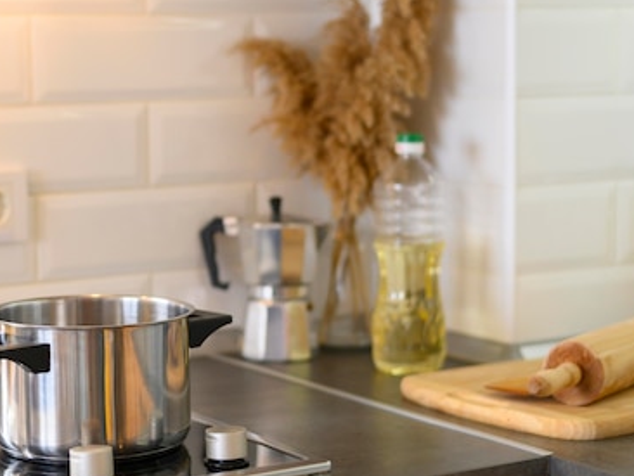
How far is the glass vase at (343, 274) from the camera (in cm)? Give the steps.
Edges: (347, 217), (344, 348)
Actual size ≈ 17.6 cm
Apparent size = √((347 − 344)² + (348 − 217)²) = 131 px
Focal length ≈ 1540 px
Distance from the camera = focal length × actual size ÷ apparent size = 1540 × 17.6 ÷ 131 = 206.9 cm
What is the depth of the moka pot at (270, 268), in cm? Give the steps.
Edges: (273, 196), (273, 361)
Actual size ≈ 21.0 cm
Apparent size = 361 − 196 = 165 px
Distance from the camera = focal length × actual size ÷ apparent size = 1540 × 21.0 ÷ 165 = 196.0 cm
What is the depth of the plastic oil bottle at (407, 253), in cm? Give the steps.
Edges: (408, 132), (407, 375)
Actual size ≈ 29.9 cm
Apparent size = √((408 − 407)² + (375 − 132)²) = 243 px
Distance from the camera = focal length × actual size ÷ apparent size = 1540 × 29.9 ÷ 243 = 189.5 cm
